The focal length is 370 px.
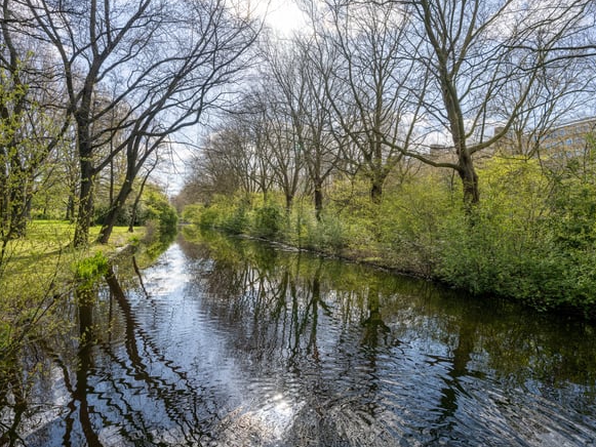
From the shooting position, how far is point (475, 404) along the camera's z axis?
4109 mm

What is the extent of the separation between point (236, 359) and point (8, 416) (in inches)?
100

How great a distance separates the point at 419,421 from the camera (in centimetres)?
377

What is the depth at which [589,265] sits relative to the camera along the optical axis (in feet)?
23.8

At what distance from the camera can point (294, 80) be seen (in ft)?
72.1

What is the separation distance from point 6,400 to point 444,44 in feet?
43.3

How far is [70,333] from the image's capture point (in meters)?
6.00

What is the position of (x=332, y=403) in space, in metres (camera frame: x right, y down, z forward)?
(0.39, 2.02, 4.08)

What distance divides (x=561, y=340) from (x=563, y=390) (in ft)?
7.57

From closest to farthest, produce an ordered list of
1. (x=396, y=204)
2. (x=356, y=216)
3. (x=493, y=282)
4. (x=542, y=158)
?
(x=493, y=282) → (x=542, y=158) → (x=396, y=204) → (x=356, y=216)

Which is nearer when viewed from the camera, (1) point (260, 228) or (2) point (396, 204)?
(2) point (396, 204)

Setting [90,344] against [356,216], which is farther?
[356,216]

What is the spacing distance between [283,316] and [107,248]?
33.8 ft

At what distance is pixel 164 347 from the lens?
5698 millimetres

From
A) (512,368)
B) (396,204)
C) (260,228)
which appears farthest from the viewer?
(260,228)

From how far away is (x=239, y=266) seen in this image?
1471 cm

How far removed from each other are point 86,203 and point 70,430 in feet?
8.69

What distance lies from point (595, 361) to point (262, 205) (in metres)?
23.6

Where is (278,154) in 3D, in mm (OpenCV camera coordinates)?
(-1406, -5074, 26781)

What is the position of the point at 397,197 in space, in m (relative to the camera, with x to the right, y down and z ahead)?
(4.00, -1.05, 14.54)

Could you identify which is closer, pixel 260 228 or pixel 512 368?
pixel 512 368

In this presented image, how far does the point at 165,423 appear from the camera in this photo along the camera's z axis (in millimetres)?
3641

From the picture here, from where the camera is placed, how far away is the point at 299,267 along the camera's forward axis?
14773 millimetres
